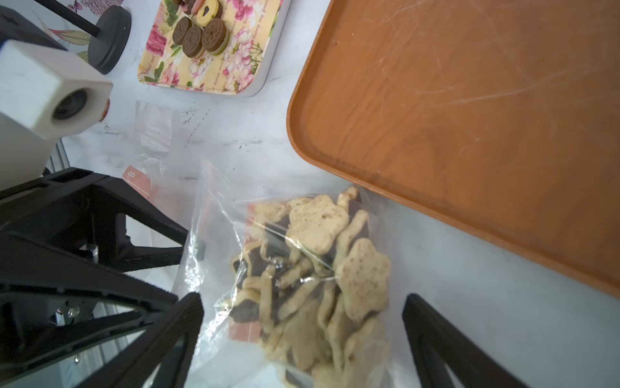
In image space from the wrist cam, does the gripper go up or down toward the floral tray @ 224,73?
up
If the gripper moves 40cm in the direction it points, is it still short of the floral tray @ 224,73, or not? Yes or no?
no
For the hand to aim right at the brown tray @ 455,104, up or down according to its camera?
up
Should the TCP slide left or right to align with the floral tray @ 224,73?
left
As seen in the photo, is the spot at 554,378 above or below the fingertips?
below
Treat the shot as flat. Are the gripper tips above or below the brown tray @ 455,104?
below
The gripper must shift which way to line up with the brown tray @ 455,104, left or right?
right
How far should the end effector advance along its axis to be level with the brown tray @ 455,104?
5.8cm
